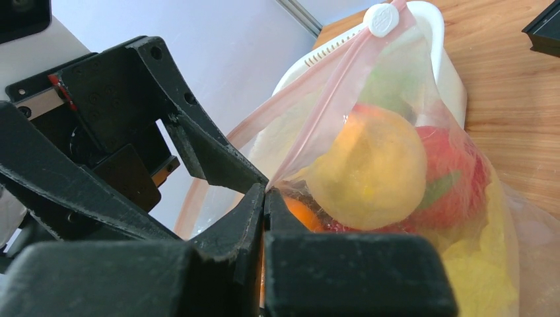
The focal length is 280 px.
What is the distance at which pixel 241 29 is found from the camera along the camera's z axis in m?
0.833

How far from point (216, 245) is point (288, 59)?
0.917 m

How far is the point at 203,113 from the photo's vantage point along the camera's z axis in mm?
176

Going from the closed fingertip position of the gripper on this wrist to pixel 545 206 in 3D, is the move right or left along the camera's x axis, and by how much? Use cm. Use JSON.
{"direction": "right", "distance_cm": 28.5}

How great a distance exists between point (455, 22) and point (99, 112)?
1.906 feet

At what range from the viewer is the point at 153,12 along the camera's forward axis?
2.341 feet

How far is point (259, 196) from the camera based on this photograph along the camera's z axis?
12.5cm

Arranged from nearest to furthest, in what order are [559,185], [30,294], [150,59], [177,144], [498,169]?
[30,294], [150,59], [177,144], [559,185], [498,169]

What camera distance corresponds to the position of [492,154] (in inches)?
13.88

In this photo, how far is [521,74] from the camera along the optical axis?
370 millimetres

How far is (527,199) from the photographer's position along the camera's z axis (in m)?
0.306

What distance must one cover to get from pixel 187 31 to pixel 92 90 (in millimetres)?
696

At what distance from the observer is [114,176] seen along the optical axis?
0.165 metres

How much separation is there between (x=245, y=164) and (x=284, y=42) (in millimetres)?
828

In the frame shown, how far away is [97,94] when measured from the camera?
0.152 meters

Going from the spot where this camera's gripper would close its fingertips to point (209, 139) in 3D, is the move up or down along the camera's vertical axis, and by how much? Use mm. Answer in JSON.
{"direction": "up", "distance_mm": 29}

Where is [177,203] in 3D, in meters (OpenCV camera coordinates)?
(-0.281, 0.131, 0.802)

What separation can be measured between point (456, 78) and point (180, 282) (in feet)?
1.339

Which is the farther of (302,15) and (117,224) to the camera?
(302,15)

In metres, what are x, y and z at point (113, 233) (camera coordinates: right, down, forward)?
(-0.086, 0.040, 0.147)

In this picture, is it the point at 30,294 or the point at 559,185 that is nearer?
the point at 30,294

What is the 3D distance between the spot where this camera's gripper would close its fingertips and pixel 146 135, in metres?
0.093

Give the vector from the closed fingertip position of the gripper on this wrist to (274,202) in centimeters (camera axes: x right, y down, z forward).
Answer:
(0.5, 0.0, -3.4)

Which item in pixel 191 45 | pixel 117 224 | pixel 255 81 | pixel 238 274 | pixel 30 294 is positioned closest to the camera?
pixel 30 294

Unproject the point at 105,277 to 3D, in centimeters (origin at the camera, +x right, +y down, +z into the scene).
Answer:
(-1.9, 1.3, 3.1)

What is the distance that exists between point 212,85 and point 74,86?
69.4cm

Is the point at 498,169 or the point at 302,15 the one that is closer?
the point at 498,169
